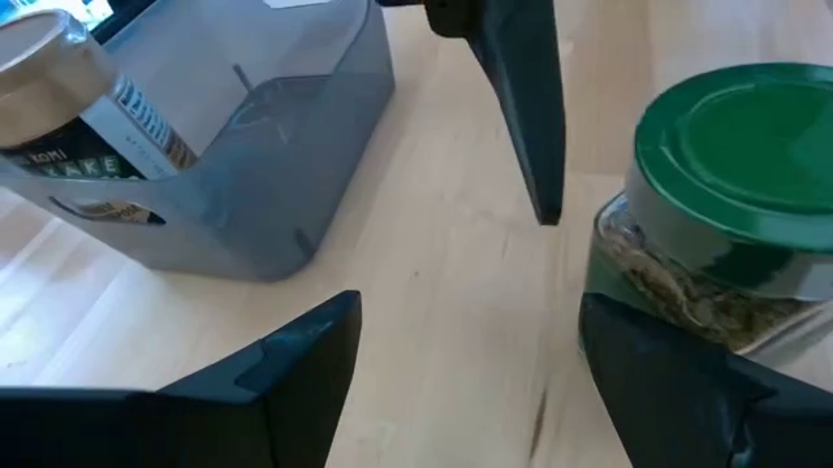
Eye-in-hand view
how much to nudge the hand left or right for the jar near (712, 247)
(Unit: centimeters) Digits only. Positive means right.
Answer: 4.3
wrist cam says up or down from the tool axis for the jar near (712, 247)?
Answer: up
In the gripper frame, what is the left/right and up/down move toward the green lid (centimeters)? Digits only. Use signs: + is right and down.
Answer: 5.2, -4.7
